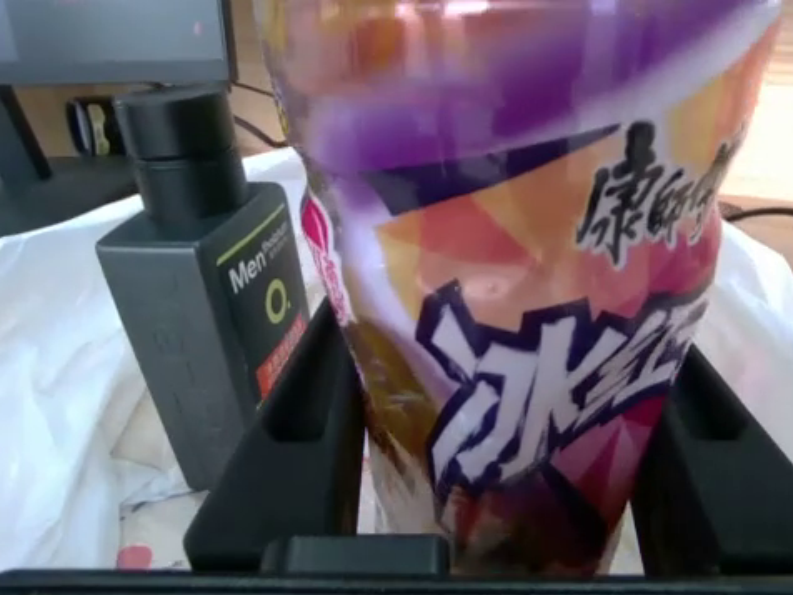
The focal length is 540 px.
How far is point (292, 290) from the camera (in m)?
0.192
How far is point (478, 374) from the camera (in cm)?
6.4
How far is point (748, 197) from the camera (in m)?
0.393
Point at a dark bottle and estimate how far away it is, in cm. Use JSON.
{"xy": [199, 259], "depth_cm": 14.9}
